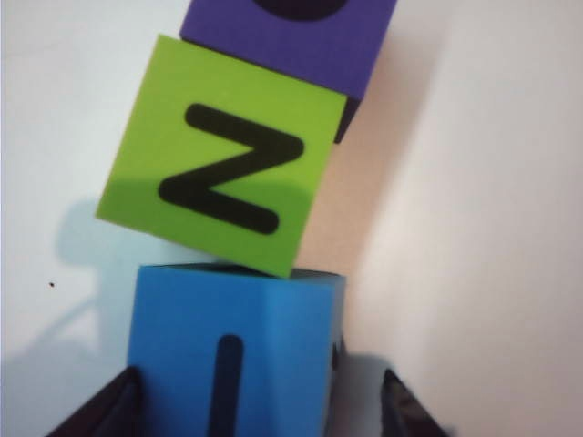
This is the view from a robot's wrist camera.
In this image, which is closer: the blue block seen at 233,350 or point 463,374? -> The blue block seen at 233,350.
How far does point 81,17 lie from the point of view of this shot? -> ~5.9 inches.
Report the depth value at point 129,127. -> ~3.8 inches.
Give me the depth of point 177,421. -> ~3.9 inches.
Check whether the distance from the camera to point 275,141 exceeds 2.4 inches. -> Yes.
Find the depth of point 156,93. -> ~3.9 inches.
